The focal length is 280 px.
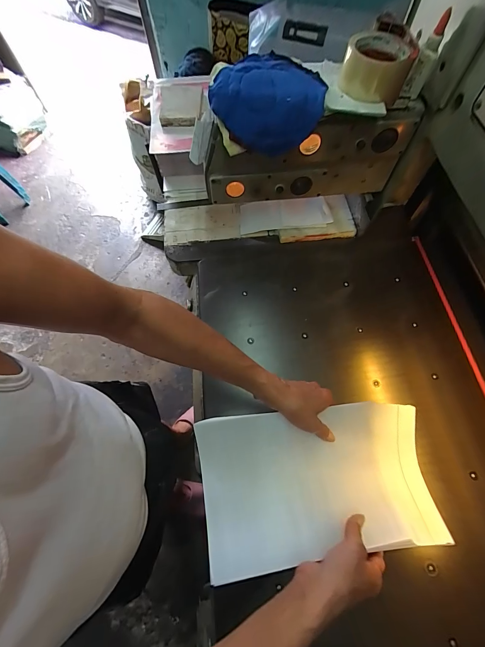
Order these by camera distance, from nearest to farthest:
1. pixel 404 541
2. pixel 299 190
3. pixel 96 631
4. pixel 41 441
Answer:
pixel 41 441
pixel 404 541
pixel 299 190
pixel 96 631

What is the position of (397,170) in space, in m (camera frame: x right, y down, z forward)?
(0.315, -0.311, 0.573)

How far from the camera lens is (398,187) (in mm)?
595

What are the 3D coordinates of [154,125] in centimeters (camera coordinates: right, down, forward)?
(-22.4, -50.3, 71.9)

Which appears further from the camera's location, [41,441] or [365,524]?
[365,524]

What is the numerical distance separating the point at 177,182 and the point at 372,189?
52.3cm

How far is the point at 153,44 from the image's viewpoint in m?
1.482

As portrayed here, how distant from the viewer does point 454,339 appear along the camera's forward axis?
574 millimetres

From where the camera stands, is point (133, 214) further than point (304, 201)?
Yes

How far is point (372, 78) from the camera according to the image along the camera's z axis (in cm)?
44.0

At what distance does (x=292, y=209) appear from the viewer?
691 mm

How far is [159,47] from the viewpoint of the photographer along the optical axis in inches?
57.09

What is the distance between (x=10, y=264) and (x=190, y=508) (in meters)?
1.270

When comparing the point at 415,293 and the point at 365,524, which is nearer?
the point at 365,524

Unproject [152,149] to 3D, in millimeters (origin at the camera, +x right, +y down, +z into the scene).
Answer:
(-215, -414, 674)

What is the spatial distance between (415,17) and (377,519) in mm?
826

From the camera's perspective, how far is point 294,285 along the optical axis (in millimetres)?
663

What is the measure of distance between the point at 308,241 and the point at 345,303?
187 millimetres

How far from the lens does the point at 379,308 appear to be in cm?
62.5

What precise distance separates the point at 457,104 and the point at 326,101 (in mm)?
192

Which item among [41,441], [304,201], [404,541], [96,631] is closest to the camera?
[41,441]

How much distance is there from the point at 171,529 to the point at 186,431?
37.8 cm

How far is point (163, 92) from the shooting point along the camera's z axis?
0.785m
